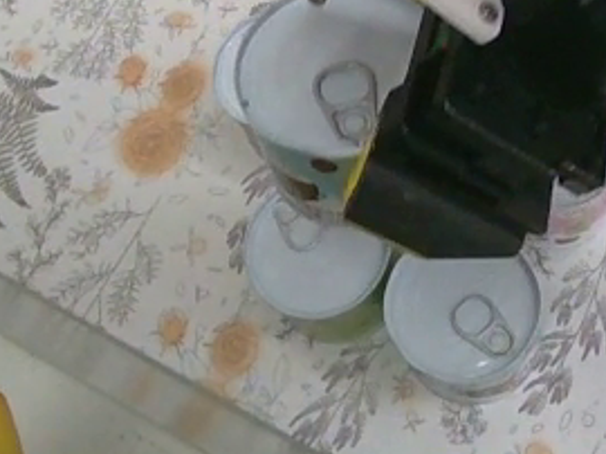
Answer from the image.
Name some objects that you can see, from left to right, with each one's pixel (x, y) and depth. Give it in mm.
1. metal tin can: [326, 279]; 429 mm
2. metal tin can: [467, 331]; 411 mm

